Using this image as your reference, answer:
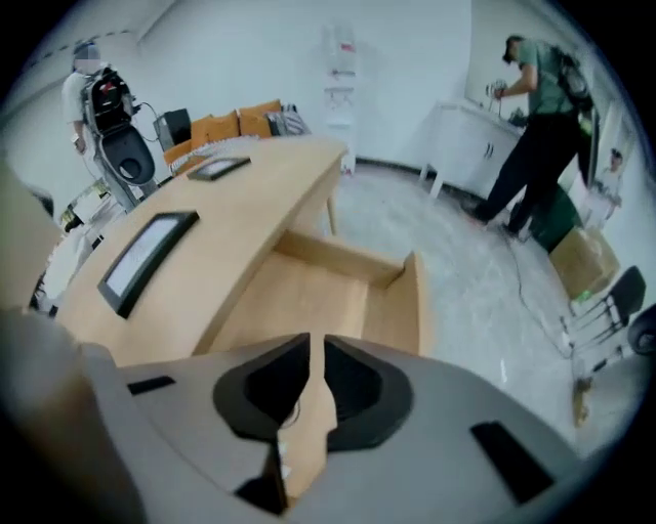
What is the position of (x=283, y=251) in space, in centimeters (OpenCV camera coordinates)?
(-6.4, -1.8, 26.7)

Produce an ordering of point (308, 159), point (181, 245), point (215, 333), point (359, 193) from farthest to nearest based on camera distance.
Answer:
point (359, 193)
point (308, 159)
point (181, 245)
point (215, 333)

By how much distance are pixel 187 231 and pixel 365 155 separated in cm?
182.0

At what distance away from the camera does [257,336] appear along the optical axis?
0.193 m

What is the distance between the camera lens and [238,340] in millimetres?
187

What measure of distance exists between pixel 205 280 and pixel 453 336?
769 mm

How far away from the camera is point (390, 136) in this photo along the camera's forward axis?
121.6 cm

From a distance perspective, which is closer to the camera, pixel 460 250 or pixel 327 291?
pixel 327 291

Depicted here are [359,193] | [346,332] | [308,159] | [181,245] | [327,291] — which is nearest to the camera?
[181,245]

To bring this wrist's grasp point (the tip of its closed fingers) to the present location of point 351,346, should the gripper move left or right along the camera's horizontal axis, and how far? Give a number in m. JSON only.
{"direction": "right", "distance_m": 0.026}

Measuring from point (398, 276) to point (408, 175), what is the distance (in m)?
1.745

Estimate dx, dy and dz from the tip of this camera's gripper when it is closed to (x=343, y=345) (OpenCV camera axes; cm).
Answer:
(2.2, 0.0, -1.6)

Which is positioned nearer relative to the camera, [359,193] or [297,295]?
[297,295]

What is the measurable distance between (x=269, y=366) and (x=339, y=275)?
0.209 m

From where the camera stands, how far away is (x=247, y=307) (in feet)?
0.705

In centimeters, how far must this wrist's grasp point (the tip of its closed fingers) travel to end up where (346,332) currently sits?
12.3

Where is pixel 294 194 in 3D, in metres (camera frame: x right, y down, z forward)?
(-0.035, -0.092, 0.202)

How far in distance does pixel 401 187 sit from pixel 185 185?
147.8cm

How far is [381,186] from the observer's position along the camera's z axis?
1205 millimetres

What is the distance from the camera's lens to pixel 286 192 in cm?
20.7

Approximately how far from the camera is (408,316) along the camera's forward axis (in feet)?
0.540

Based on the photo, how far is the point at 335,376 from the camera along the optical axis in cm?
9.1

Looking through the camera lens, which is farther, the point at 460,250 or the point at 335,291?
the point at 460,250

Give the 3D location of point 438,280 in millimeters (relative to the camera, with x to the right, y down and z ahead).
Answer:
(557, 91, 623)

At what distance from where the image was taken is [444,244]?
77.0 cm

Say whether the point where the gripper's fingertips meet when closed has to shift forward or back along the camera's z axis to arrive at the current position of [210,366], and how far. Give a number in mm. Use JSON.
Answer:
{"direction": "back", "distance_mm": 56}

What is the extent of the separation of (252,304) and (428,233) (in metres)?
1.007
